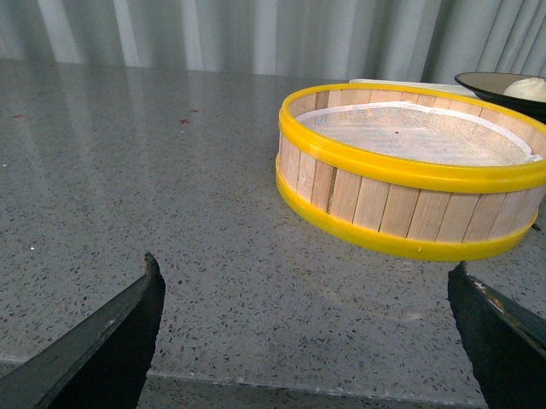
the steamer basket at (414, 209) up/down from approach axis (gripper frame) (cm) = down: 3.5
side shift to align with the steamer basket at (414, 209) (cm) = right: 7.9
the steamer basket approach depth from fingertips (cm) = 10.4
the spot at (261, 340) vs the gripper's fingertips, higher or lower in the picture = lower
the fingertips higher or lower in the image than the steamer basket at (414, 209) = lower
